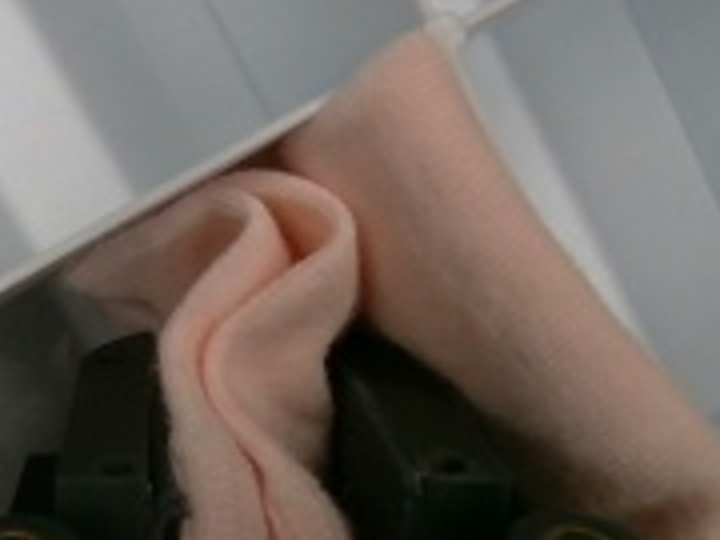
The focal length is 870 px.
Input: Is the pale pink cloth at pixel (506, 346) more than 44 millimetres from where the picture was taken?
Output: yes
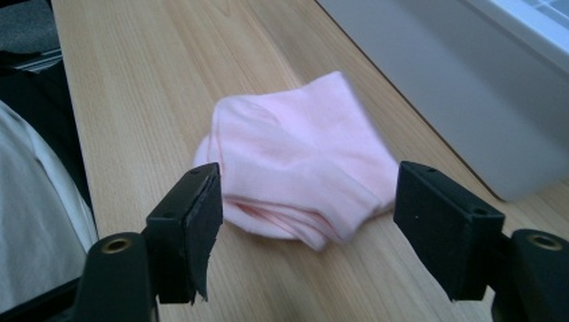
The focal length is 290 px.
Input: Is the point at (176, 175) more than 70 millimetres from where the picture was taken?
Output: yes
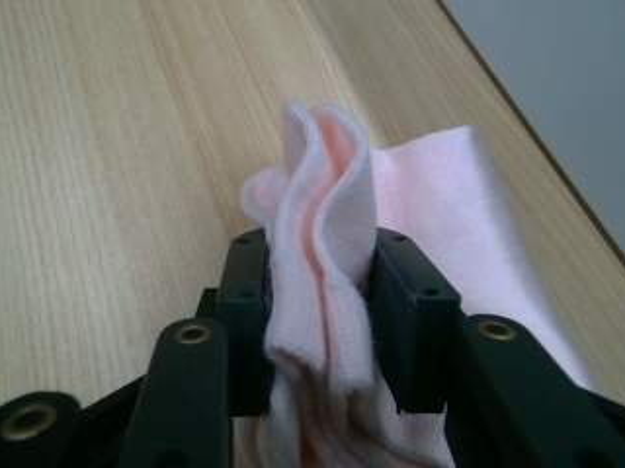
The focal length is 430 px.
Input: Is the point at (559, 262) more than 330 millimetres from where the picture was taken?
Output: no
